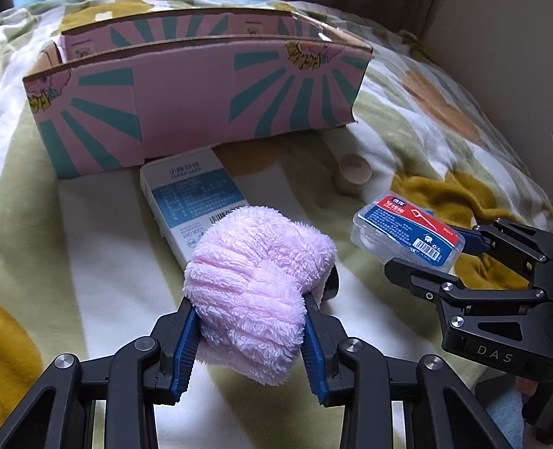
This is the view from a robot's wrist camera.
From the camera, how far is the fluffy pink cloth? (Unit: millimeters)
If it isn't there, say 'absent'. 105 mm.
Estimate how far the spot at pixel column 324, row 401 lies from the blanket @ column 105, row 263 in the physical scene. (Unit: millimeters)
If it isn't there, say 'absent'. 177 mm.
How far is the spot at pixel column 143, row 301 away from the spot at pixel column 188, row 350? (Unit: millimeters) 109 mm.
From this vantage point, how far off is the spot at pixel column 18, row 226? (Unit: millimeters) 155 mm.
